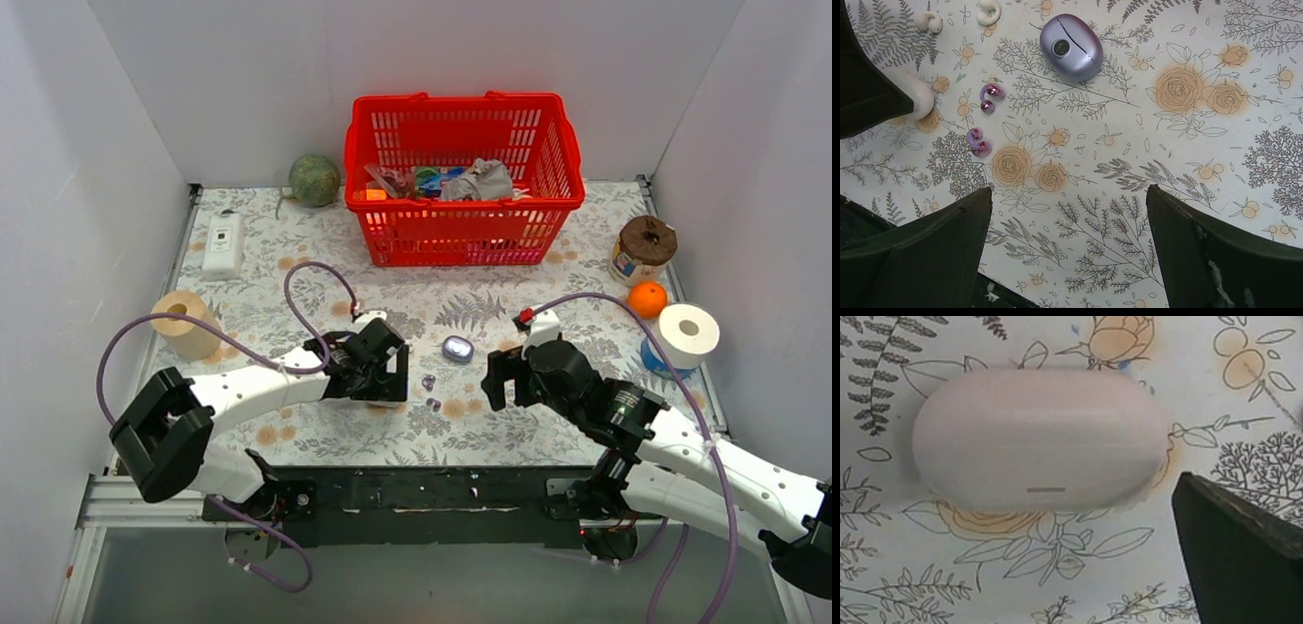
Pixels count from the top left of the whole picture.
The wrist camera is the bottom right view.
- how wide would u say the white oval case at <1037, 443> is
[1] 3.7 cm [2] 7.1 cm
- 1
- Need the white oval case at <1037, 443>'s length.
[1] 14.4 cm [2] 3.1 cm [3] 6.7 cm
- 3
